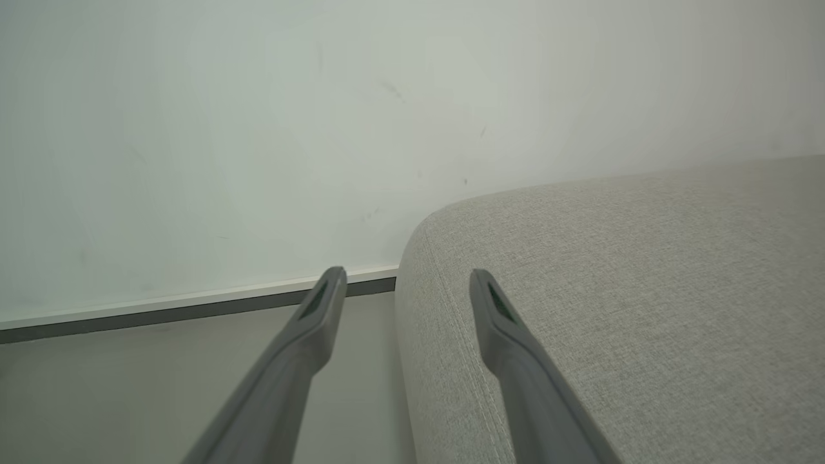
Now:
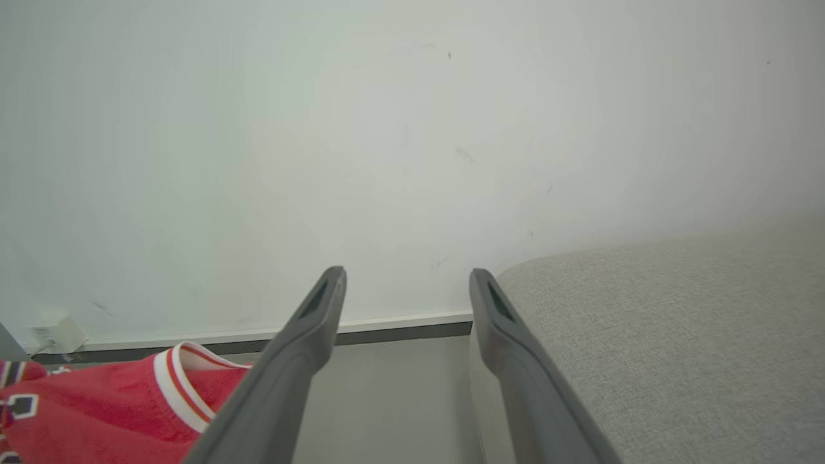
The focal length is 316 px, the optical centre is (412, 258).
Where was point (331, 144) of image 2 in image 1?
[227, 69]
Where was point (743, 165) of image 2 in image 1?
[670, 109]
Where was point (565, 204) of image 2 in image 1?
[498, 148]
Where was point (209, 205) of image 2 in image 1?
[81, 149]
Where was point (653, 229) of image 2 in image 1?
[584, 175]
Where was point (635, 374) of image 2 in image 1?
[551, 310]
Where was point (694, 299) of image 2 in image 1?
[616, 231]
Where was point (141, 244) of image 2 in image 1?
[5, 201]
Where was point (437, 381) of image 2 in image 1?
[372, 338]
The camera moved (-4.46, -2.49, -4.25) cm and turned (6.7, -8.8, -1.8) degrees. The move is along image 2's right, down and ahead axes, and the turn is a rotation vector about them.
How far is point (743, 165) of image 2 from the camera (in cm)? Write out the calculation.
Match in image 1: (670, 109)
Lens distortion: too large to triangulate
Estimated depth ≈ 56.2 cm
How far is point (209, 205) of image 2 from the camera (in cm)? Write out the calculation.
Match in image 1: (81, 149)
Lens distortion: too large to triangulate
Estimated depth ≈ 61.8 cm
